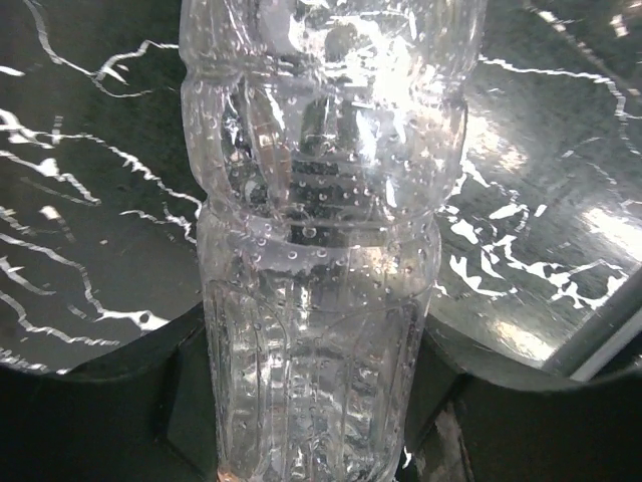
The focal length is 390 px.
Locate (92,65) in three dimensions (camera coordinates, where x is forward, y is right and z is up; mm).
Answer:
(156, -93, 72)

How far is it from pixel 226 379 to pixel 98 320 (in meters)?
0.140

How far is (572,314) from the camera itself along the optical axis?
8.05 inches

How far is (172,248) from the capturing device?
0.186 meters

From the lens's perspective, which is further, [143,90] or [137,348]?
[143,90]

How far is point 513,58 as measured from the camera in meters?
0.158

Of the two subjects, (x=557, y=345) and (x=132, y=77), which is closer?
(x=132, y=77)

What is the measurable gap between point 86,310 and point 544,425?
0.211 m

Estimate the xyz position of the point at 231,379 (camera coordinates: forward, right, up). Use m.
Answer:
(0.094, -0.022, -0.032)

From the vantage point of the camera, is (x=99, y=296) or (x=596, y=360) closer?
(x=99, y=296)

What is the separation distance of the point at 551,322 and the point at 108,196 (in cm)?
22.9

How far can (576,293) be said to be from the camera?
20.0 centimetres

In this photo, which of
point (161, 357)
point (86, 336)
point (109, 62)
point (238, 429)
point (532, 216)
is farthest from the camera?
point (86, 336)

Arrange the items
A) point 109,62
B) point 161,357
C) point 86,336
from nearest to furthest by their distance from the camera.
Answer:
1. point 161,357
2. point 109,62
3. point 86,336

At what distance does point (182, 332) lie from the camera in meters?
0.091

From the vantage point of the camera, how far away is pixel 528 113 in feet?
0.544

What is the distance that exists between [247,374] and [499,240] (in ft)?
0.474

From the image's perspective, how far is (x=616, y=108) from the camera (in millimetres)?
166

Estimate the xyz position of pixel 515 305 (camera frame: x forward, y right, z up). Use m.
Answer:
(0.202, 0.100, -0.032)

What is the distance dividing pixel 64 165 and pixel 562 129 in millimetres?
218

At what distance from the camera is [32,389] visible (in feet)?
0.137

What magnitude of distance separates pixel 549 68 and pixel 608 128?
0.039 m

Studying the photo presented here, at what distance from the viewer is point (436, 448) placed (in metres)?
0.083
